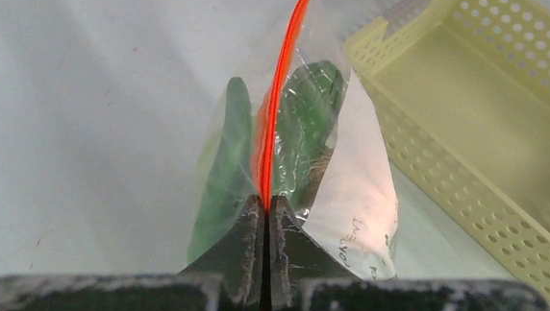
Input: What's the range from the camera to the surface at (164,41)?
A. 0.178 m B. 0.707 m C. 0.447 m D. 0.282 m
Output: C.
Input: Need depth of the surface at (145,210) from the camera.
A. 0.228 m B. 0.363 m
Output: B.
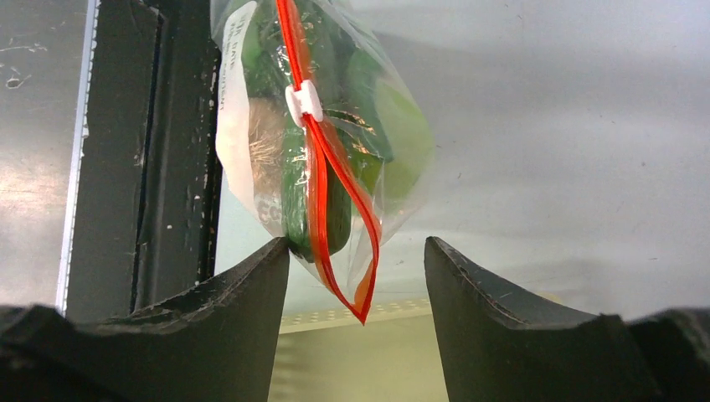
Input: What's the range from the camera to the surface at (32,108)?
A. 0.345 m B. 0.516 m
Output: A.
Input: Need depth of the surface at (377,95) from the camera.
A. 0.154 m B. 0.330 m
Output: A.
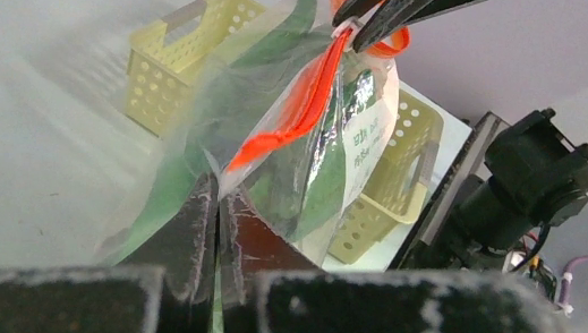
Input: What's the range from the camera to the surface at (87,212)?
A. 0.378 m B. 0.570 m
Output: A.
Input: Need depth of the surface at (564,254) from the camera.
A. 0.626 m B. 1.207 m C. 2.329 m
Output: A.
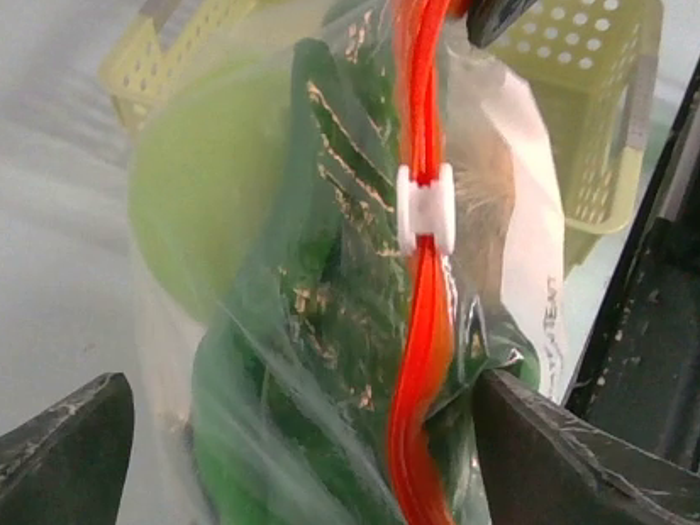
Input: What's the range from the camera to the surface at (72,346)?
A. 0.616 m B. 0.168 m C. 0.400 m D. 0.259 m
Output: C.
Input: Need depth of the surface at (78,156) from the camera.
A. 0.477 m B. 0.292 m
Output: A.
